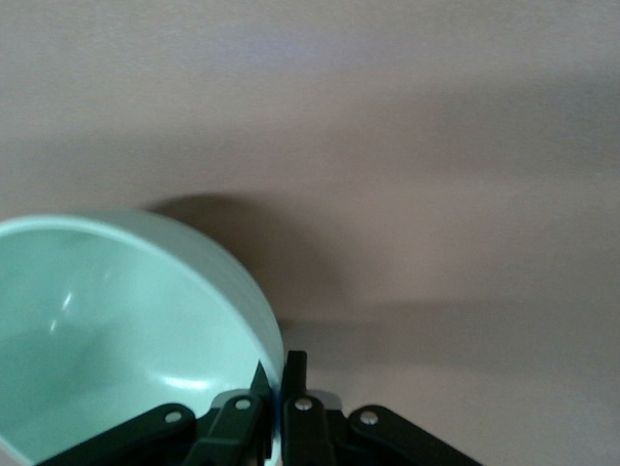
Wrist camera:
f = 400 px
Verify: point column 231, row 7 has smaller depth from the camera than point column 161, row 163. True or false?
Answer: True
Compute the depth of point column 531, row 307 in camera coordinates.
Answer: The camera is 15.9 cm from point column 531, row 307.
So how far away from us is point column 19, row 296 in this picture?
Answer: 15.5 cm from the camera.
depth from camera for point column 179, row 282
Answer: Approximately 17.9 cm.
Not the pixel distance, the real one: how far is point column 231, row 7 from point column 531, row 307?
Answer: It comes to 16.1 cm.
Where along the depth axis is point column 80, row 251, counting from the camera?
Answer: Around 16.4 cm.
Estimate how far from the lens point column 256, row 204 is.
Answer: Estimated at 16.3 cm.
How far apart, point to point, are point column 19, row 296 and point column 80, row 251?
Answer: Looks like 2.7 cm.
